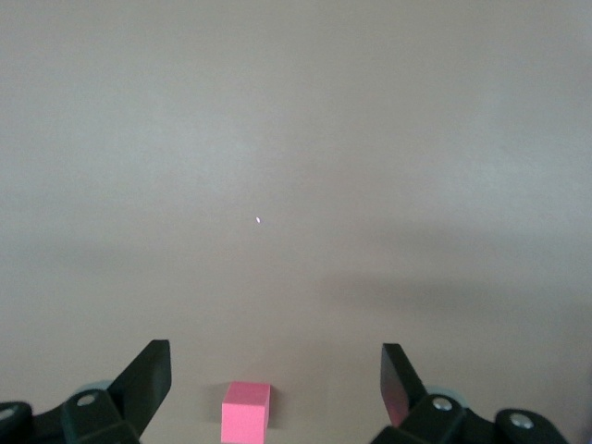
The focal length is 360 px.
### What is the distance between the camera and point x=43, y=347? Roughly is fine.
22 inches

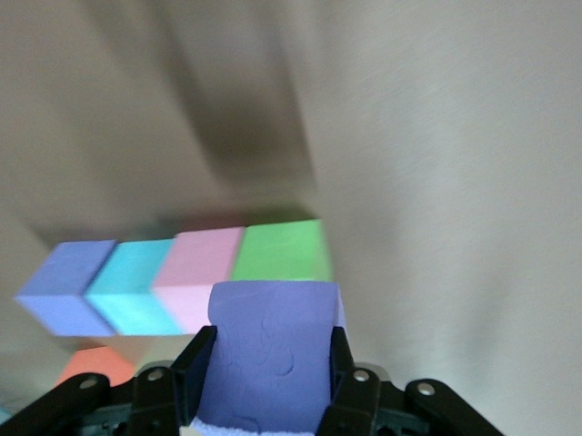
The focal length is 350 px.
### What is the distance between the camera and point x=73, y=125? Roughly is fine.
10 inches

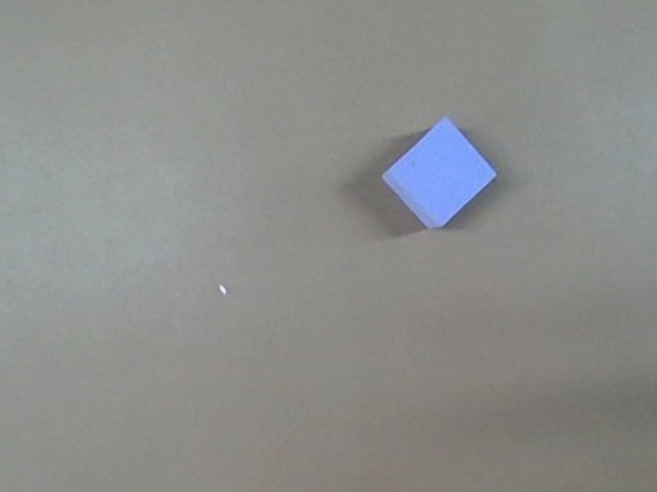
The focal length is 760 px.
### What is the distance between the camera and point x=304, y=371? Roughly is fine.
25 inches

